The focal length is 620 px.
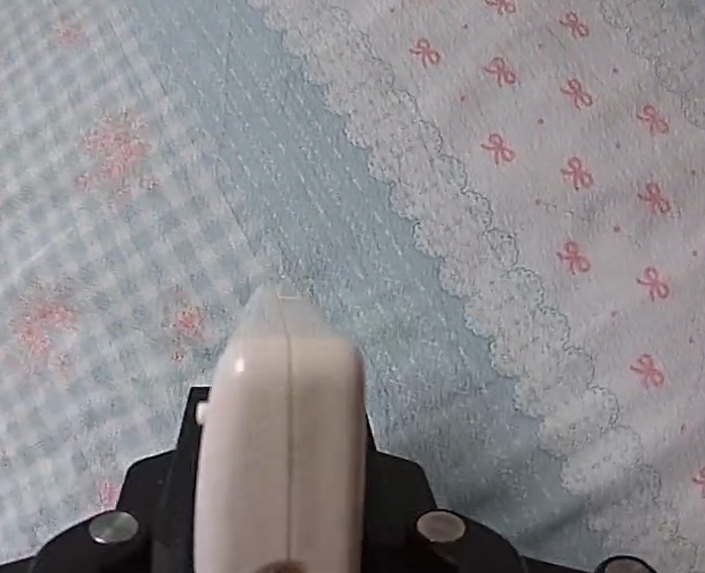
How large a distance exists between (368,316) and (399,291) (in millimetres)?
18

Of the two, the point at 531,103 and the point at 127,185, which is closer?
the point at 531,103

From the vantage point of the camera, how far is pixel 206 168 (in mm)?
311

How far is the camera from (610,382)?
257 mm

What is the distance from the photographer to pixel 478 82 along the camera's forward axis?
287 mm

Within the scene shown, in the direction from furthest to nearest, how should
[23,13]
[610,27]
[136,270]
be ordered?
[23,13]
[136,270]
[610,27]

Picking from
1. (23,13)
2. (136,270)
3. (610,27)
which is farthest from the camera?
(23,13)

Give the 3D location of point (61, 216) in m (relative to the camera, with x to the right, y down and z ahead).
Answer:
(-0.166, -0.039, 0.327)

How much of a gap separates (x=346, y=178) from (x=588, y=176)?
4.53 inches

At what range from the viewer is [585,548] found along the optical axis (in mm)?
248

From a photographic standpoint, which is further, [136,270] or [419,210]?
[136,270]

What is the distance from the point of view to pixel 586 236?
269mm

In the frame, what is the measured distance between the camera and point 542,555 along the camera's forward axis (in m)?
0.25

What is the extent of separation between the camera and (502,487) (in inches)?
10.26

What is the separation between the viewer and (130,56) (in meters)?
0.33

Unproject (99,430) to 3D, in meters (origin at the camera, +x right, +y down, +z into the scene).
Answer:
(-0.131, 0.077, 0.302)

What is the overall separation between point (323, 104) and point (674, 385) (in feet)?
0.71

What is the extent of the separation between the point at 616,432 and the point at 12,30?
444 mm

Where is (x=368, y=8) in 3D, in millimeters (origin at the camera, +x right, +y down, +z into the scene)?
(11, -145, 304)

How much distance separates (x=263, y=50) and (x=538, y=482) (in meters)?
0.26

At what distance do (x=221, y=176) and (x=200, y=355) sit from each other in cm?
9.1

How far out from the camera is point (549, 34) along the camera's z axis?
0.919 ft

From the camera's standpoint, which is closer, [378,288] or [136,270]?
[378,288]
